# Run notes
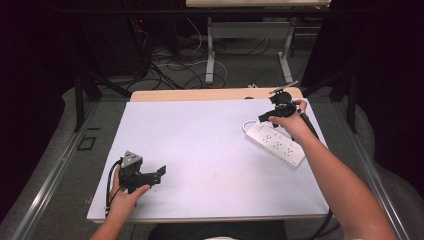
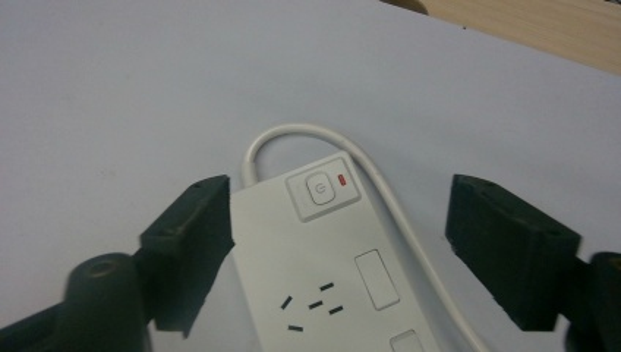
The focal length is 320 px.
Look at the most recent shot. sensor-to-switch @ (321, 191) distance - 18.5 cm
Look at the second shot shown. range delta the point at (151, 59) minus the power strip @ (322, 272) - 8.2 cm
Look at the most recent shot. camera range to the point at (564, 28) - 25.9 cm
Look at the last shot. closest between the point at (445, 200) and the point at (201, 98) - the point at (445, 200)
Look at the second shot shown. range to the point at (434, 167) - 21.3 cm
